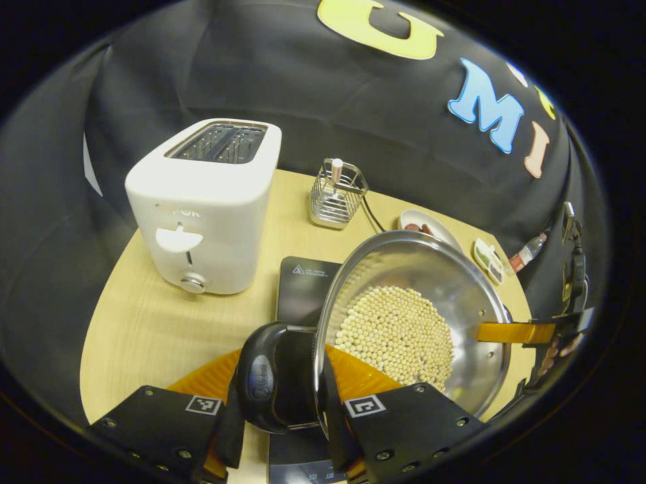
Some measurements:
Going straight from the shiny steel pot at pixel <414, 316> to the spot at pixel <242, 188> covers 245 mm.
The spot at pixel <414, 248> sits 229 mm from the camera.
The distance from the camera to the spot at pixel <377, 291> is 238 mm.
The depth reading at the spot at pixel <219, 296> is 241 mm.
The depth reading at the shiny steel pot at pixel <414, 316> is 236 mm.
